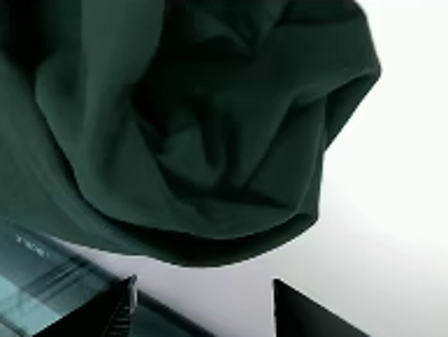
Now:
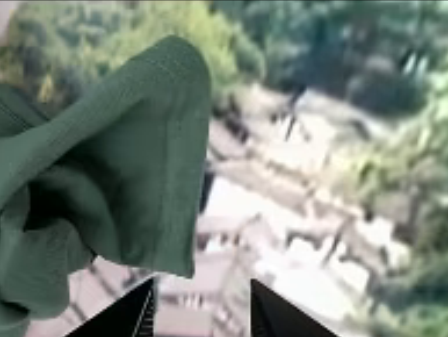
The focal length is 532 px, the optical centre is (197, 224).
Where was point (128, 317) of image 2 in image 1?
on the gripper
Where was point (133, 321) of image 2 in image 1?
on the gripper
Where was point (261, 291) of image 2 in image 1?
on the gripper
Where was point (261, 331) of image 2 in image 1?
on the gripper
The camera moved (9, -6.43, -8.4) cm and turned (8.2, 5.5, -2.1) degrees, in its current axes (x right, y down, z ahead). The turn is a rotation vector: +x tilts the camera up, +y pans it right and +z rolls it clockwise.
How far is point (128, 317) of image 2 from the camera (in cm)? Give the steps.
In image 1: it moves with the camera, so can't triangulate
Depth: about 15.9 cm
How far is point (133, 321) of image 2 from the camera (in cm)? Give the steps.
In image 1: it moves with the camera, so can't triangulate
Depth: about 15.7 cm
